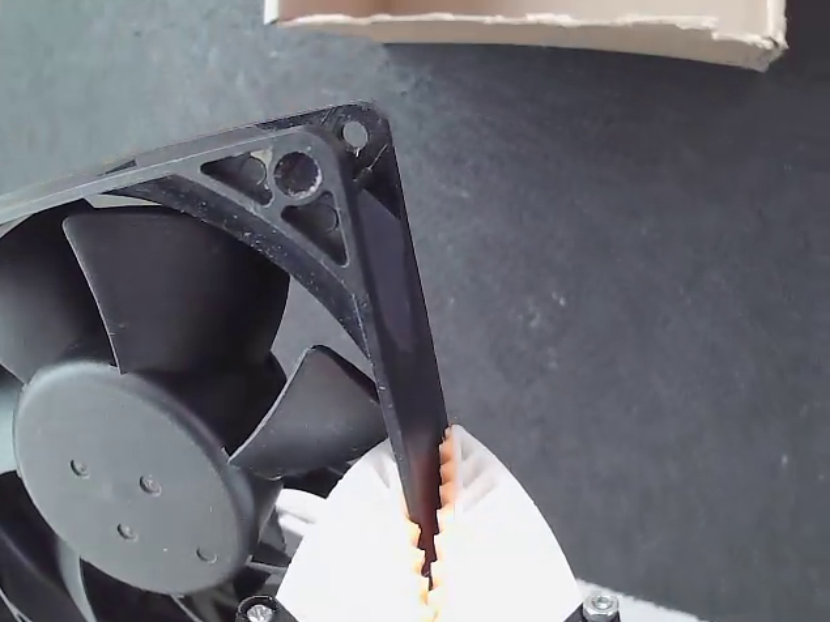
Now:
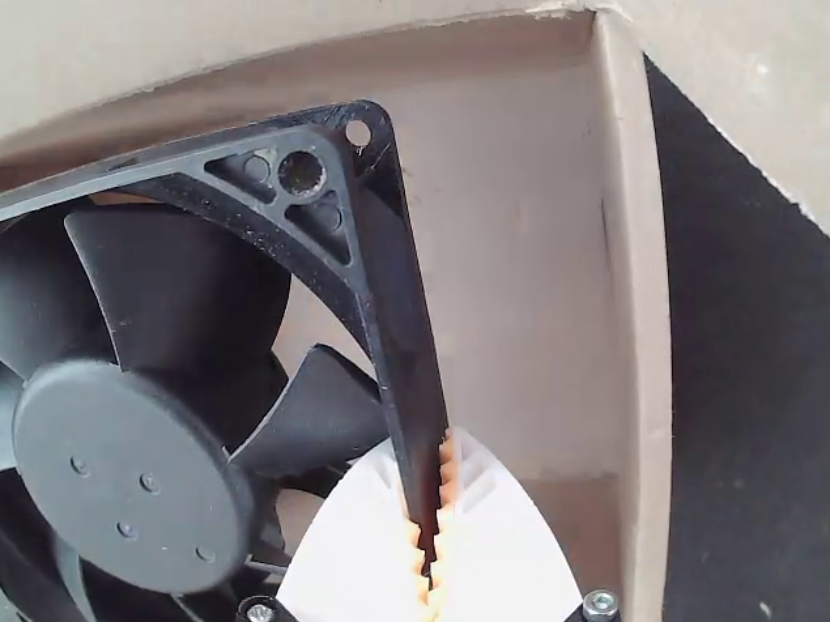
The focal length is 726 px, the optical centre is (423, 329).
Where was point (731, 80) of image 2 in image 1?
out of view
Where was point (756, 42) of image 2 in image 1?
out of view
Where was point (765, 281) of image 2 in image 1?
out of view
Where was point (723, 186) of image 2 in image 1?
out of view
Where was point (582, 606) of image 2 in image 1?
on the gripper
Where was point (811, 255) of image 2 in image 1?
out of view
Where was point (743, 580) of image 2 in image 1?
out of view
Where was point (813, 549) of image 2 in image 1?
out of view
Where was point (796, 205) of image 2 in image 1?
out of view
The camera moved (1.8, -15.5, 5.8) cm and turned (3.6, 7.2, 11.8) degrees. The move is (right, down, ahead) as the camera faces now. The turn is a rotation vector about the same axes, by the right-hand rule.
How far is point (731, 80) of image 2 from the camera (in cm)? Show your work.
Same point in image 1: out of view, so can't triangulate
Depth by eye: about 17.7 cm
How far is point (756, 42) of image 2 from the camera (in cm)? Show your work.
Same point in image 1: out of view, so can't triangulate
Depth by eye: about 17.2 cm
